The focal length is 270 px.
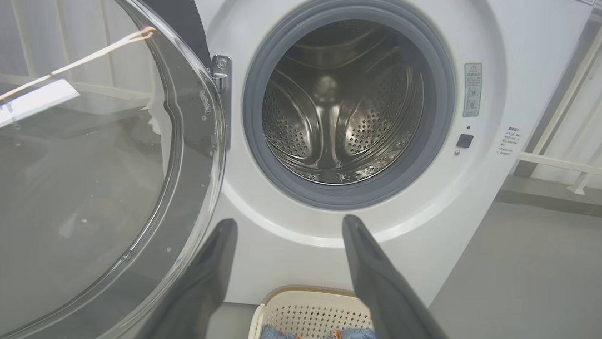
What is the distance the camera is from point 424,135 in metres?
0.468

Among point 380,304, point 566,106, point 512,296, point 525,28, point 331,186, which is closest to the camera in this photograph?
point 380,304

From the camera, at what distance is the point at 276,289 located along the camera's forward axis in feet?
1.674

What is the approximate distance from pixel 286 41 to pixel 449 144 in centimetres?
31.1

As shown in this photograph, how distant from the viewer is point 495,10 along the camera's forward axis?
14.64 inches

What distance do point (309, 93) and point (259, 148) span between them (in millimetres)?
365

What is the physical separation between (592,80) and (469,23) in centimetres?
138.9

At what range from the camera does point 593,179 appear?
1392 mm

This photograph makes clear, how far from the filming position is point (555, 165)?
1.397 m

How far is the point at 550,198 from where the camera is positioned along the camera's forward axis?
1333 millimetres

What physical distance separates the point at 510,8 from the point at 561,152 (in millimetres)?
1474

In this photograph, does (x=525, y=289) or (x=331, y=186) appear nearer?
(x=331, y=186)

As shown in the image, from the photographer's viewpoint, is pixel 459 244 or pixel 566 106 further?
pixel 566 106

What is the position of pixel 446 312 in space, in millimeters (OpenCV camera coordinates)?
(386, 380, 697)

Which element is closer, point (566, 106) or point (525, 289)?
point (525, 289)

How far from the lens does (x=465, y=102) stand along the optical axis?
439 millimetres

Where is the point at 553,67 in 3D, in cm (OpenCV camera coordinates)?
(36.5, -14.8, 40.0)

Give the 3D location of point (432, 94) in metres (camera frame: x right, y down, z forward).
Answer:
(0.203, -0.115, 0.440)

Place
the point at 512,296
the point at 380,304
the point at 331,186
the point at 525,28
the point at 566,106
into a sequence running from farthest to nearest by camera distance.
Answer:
the point at 566,106, the point at 512,296, the point at 331,186, the point at 525,28, the point at 380,304

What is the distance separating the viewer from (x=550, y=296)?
802 millimetres

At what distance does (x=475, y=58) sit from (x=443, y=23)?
0.239 ft

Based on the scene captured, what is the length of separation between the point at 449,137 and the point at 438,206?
0.420 ft

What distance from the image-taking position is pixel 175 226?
310 mm
